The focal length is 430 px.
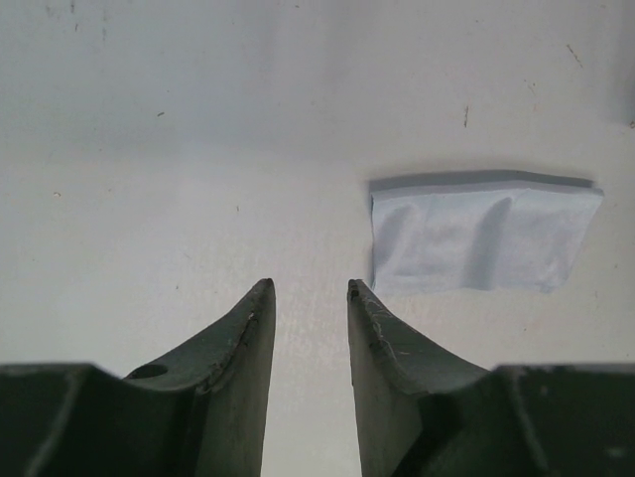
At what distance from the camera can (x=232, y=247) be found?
0.721 feet

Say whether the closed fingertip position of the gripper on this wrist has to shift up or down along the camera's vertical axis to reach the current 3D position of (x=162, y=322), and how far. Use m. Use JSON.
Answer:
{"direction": "down", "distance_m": 0.026}

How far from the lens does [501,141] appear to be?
0.231m

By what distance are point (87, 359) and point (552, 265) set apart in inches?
10.68

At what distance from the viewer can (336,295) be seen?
0.239 m

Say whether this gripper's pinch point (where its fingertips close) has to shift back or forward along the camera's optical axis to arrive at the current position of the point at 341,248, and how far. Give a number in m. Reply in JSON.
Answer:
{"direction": "forward", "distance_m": 0.082}

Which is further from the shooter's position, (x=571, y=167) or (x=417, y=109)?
(x=571, y=167)

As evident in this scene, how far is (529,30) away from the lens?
0.217 metres

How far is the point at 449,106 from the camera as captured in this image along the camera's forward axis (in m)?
0.221

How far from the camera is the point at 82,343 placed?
0.219m

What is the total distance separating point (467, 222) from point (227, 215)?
0.435 ft

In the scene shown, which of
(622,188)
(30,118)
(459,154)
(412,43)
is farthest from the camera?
(622,188)

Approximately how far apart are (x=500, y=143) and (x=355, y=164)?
0.082 metres

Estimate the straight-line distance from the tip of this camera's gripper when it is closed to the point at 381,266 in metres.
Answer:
0.097

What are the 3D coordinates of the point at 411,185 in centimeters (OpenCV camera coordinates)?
(5.0, -2.8, 22.9)

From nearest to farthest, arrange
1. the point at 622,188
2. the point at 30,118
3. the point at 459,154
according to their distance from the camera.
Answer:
the point at 30,118
the point at 459,154
the point at 622,188

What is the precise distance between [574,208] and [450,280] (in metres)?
0.086

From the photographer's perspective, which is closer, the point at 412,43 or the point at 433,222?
the point at 412,43

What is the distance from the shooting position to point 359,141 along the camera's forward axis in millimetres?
217

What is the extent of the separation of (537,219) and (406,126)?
10.0 cm

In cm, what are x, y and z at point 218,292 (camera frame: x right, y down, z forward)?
(-5.2, 2.9, 22.5)

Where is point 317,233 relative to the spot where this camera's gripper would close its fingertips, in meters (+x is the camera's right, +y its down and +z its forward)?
(0.003, -0.021, 0.077)

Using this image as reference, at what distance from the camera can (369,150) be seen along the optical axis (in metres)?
0.219

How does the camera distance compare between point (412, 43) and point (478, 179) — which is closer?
point (412, 43)

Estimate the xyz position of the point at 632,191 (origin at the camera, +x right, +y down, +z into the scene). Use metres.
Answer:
(0.190, -0.029, 0.256)

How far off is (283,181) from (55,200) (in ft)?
0.353

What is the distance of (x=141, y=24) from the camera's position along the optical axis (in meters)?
0.184
